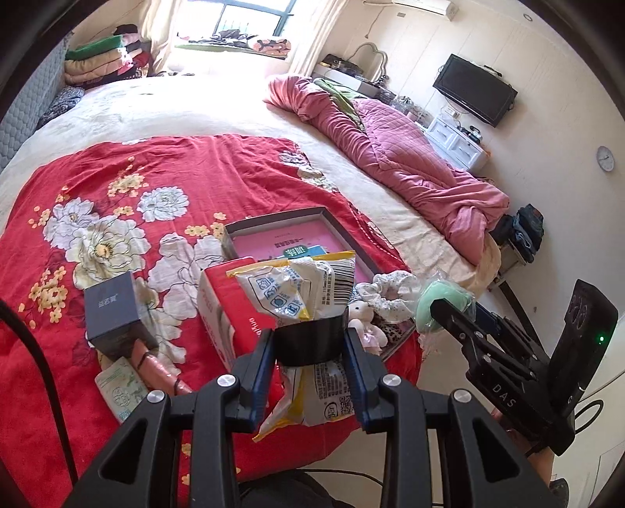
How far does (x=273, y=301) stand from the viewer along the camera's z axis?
10.8 cm

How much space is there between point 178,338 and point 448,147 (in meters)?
2.242

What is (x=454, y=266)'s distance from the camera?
624 millimetres

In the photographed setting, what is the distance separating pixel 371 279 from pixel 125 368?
42.5cm

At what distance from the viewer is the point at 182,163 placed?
1.544ft

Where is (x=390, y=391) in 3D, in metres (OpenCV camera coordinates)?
(0.028, 0.041, 0.072)

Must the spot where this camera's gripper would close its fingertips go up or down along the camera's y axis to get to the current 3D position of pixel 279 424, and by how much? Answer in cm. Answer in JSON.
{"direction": "down", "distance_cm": 3.9}

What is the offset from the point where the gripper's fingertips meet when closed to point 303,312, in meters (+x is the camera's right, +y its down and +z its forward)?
(-0.003, -0.017, -0.025)

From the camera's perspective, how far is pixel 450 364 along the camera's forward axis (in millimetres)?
1052

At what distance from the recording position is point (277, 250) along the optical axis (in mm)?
407

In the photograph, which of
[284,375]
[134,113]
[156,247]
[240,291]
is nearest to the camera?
[284,375]

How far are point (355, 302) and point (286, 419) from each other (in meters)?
0.260

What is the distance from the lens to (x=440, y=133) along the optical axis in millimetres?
1620

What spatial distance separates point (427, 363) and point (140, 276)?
1.178 m

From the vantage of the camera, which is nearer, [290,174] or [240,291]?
[240,291]

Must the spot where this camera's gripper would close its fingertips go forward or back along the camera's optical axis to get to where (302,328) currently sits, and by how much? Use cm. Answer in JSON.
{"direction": "back", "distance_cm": 2.8}

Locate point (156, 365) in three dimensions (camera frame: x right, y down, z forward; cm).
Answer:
(-16.5, 9.8, 20.4)

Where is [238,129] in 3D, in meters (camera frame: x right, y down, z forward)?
(-0.240, -0.479, 0.669)

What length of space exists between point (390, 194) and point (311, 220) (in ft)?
1.313

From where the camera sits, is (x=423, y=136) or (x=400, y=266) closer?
(x=400, y=266)

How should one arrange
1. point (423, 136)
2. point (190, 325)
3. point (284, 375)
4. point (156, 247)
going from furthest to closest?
point (423, 136), point (156, 247), point (190, 325), point (284, 375)

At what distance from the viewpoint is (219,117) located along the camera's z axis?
0.699 metres

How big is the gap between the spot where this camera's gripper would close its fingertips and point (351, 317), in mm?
207

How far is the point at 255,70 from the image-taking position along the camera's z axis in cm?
200.3

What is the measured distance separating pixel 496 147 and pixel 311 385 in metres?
2.492

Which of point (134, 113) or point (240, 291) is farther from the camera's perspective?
point (134, 113)

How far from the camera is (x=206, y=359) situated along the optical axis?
26.2cm
